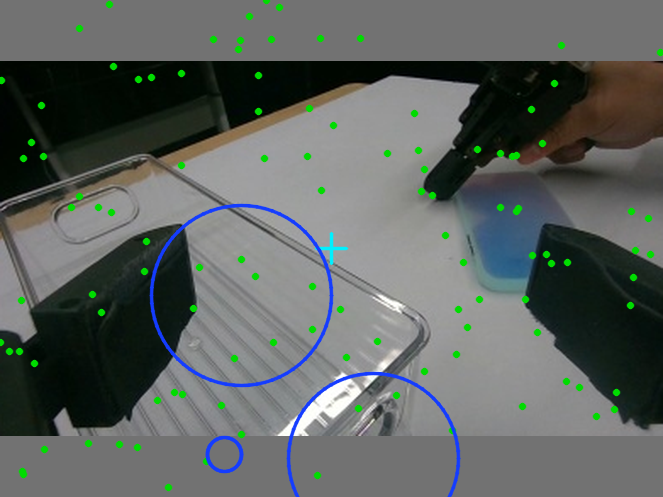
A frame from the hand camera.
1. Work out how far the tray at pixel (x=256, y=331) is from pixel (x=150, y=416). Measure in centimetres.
6.9
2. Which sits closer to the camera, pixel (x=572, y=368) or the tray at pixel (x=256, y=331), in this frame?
pixel (x=572, y=368)
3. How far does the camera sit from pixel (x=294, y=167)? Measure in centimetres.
40.6
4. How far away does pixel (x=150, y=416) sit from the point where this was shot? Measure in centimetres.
18.2
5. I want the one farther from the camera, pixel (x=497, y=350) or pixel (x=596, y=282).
pixel (x=497, y=350)
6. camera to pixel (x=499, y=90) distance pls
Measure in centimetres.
28.2
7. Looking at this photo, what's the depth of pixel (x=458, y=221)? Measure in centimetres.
29.7
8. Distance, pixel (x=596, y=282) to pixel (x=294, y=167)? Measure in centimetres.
36.2
